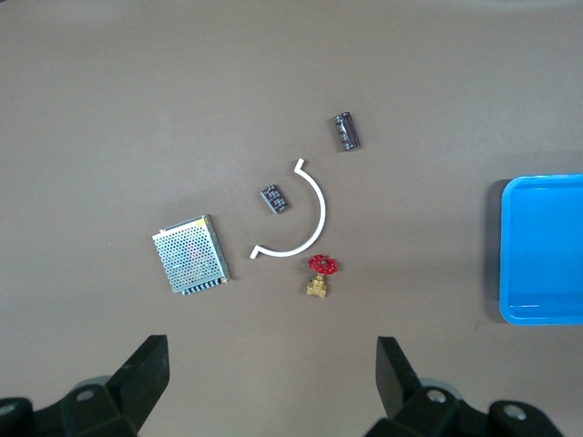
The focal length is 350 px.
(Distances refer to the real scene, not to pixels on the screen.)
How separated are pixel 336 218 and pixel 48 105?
0.57m

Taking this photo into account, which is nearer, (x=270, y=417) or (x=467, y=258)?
(x=467, y=258)

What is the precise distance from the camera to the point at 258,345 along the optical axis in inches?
26.58

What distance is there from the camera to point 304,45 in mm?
617

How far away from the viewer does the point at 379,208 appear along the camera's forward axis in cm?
64.0

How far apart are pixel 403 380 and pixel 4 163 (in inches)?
31.93

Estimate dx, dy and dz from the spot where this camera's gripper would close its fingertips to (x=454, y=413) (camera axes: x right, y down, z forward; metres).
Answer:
(0.055, -0.009, -0.067)

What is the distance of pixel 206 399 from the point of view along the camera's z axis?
0.69 metres

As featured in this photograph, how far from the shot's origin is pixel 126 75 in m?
0.63

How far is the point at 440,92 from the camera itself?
61.6cm

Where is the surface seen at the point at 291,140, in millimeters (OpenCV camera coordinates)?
(-6, -147, 634)

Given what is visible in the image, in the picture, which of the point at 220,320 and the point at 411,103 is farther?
the point at 220,320

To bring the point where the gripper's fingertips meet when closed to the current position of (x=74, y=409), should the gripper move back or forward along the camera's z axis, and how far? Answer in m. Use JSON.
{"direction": "back", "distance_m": 0.066}

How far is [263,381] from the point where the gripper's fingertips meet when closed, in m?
0.58

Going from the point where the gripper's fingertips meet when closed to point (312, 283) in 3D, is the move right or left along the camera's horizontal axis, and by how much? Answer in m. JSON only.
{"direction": "right", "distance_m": 0.044}

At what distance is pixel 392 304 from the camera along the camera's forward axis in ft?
2.15

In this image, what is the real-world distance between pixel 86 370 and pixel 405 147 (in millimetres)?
749

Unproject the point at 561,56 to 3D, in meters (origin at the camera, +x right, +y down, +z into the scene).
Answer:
(0.460, -0.285, 0.603)

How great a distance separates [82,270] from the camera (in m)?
0.67

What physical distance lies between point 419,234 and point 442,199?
0.07 m

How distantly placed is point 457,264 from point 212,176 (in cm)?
47.7

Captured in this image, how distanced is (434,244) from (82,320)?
27.11 inches

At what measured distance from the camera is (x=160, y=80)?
0.63m

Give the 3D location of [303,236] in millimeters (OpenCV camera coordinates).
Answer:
(17, 25, 650)
